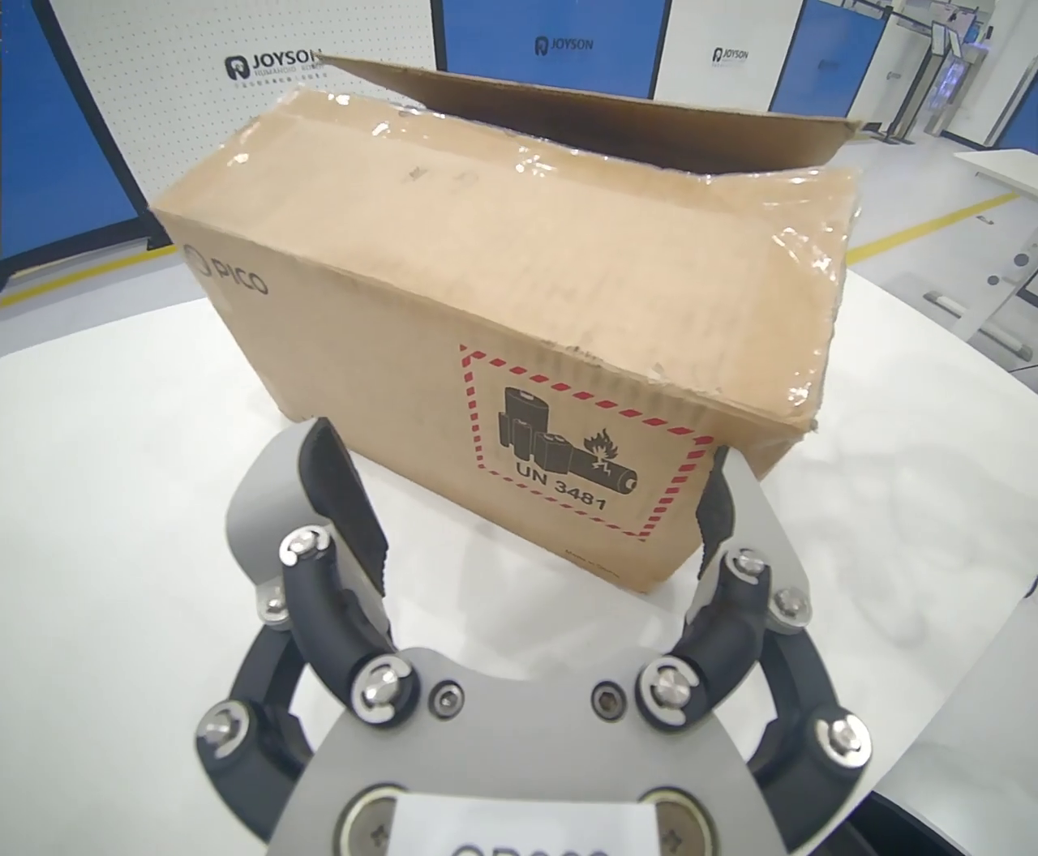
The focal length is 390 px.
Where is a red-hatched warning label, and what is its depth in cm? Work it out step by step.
Pixel: (568, 455)
Edges: (468, 410), (680, 489)
Size in pixels = √((680 - 468)² + (489 - 410)²) = 226 px
True size ≈ 9.3 cm
Distance = focal length × true size / size in pixels = 390 × 9.3 / 226 = 16.0 cm
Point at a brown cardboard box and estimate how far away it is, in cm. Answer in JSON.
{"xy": [521, 267], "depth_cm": 14.0}
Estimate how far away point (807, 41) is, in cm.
261.6
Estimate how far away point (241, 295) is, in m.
0.192
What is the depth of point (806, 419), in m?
0.112
